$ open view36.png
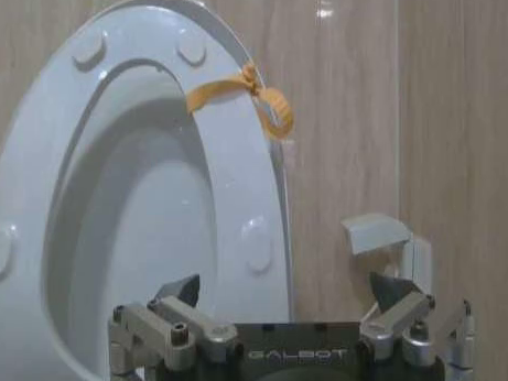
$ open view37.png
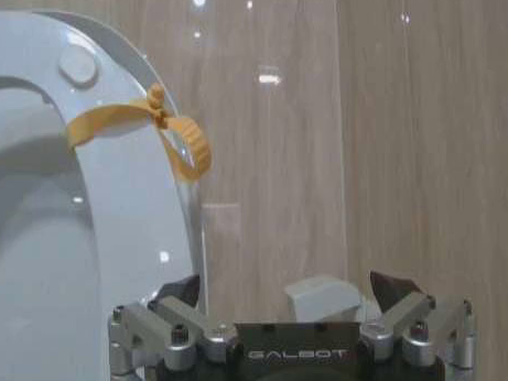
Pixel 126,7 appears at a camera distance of 71.6 cm.
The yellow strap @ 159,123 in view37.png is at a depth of 33.4 cm.
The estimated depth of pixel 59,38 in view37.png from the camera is 34.4 cm.
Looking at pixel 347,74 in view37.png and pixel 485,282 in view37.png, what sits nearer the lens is pixel 485,282 in view37.png.
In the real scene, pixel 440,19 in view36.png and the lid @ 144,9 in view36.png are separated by 51.8 cm, point to point.
